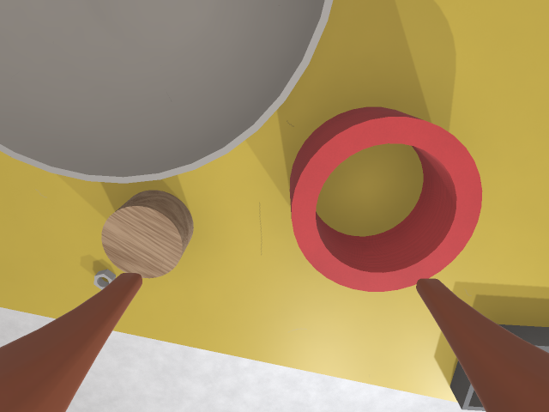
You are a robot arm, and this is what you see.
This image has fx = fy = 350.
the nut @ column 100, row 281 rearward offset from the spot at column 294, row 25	4 inches.
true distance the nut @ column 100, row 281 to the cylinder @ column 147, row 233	3 inches.
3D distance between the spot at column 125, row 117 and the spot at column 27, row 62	2 inches.
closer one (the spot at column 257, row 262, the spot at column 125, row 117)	The spot at column 125, row 117.
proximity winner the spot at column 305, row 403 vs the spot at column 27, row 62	The spot at column 27, row 62.
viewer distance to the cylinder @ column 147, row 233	9 inches.
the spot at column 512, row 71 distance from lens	8 inches.
